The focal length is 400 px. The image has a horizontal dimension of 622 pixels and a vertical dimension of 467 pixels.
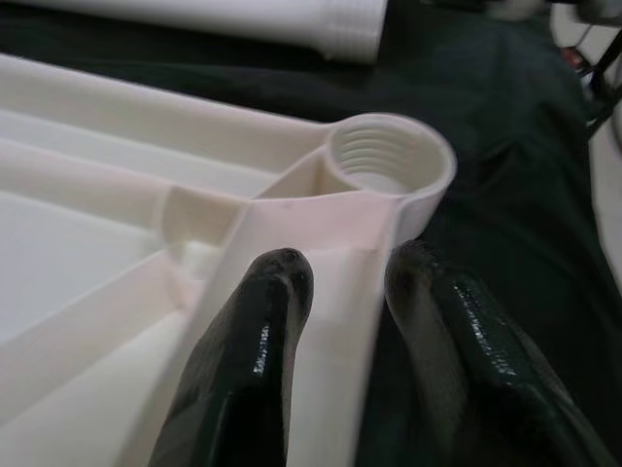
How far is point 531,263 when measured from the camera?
0.601ft

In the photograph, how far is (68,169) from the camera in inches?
6.56

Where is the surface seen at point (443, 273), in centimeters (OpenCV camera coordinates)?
(2.4, 0.8, 7.5)

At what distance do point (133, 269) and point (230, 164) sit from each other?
0.268 ft

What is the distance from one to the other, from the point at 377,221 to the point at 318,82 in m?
0.128

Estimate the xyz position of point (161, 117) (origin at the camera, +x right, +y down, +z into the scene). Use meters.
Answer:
(-0.075, -0.057, 0.192)

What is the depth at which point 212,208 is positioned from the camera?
15.2 centimetres

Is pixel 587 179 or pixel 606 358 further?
pixel 587 179

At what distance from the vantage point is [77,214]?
0.164 m

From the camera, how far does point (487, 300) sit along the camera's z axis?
0.069m

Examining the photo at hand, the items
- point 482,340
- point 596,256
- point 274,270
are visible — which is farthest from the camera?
point 596,256

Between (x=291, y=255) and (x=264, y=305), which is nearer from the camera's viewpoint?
(x=264, y=305)

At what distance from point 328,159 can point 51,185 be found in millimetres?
119

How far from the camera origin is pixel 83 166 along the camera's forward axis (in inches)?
6.61

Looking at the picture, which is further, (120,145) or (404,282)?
(120,145)

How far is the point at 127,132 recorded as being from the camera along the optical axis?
0.653 feet

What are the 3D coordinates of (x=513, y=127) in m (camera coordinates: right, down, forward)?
(0.122, -0.065, 0.240)

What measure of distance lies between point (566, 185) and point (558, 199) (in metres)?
0.012

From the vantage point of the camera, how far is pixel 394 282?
0.092 metres

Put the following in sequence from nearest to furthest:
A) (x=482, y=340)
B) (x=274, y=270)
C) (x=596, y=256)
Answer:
(x=482, y=340)
(x=274, y=270)
(x=596, y=256)

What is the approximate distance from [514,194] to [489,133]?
46 millimetres

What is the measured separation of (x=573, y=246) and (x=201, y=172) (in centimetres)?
19.2

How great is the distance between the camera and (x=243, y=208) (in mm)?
149
